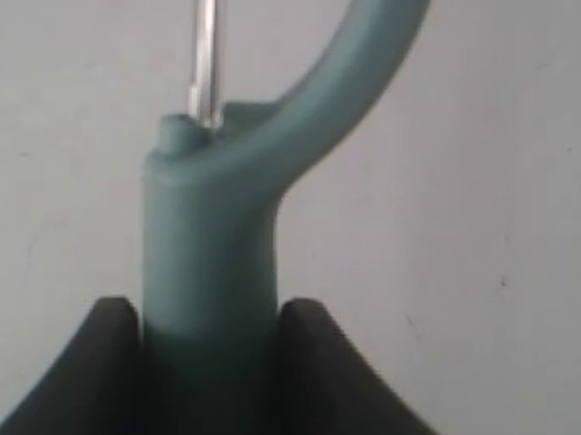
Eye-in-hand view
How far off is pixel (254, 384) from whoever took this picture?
9.8 cm
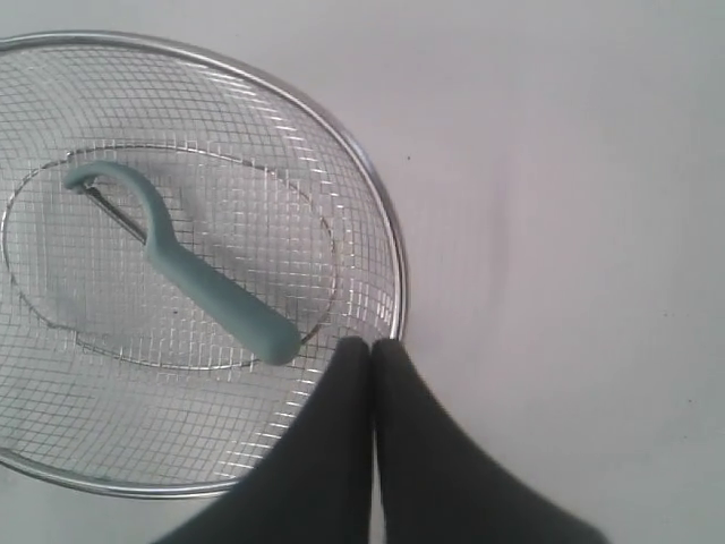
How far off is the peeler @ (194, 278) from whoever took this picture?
29.8 cm
